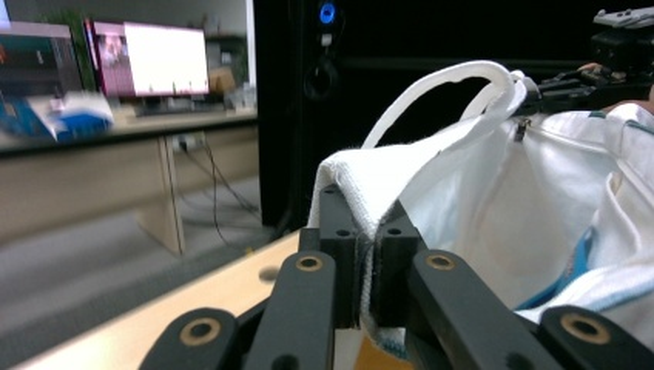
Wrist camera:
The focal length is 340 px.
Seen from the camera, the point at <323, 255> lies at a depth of 7 centimetres.
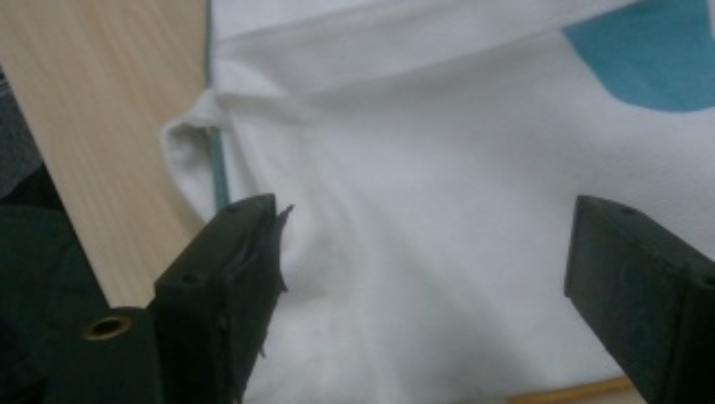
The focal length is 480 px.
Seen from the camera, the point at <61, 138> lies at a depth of 22 centimetres.
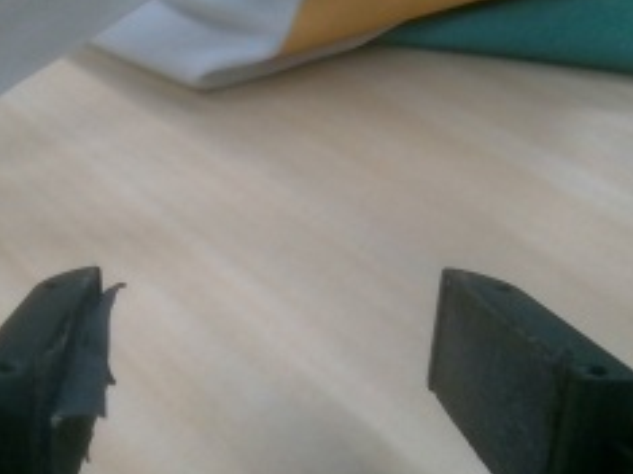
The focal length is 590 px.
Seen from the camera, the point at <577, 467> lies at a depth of 7 centimetres.
